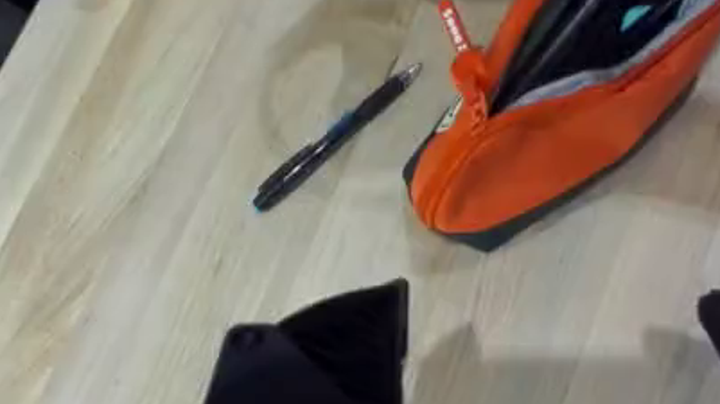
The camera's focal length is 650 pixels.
Find the depth of the bag at pixel (561, 142). (Unit: mm) Number only.
Answer:
331
What's the distance to the point at (119, 54) from the camera position in mm? Number only.
Answer:
527
camera to the point at (110, 367) distance pls
(Unit: mm) Number only.
Answer:
443
What's the depth of the point at (74, 105) in this frame in mm? Number only.
Answer:
524
Find the distance between the point at (614, 202) and the camera. (Unit: mm) Number only.
Answer:
381
